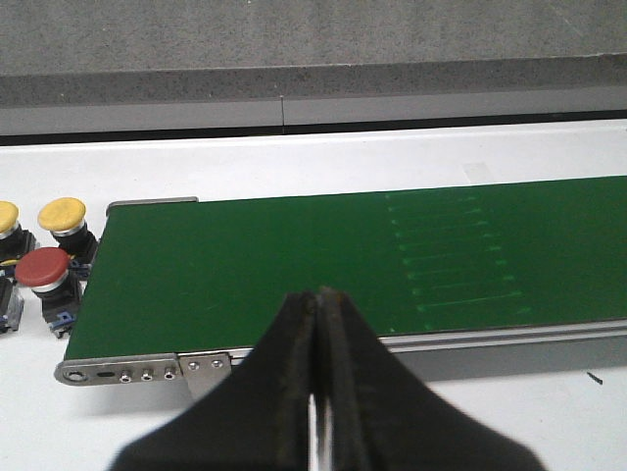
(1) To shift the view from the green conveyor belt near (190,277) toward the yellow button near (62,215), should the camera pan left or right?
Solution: Left.
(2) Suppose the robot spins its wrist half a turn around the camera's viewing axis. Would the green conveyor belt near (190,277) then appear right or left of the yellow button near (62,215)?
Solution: Left.
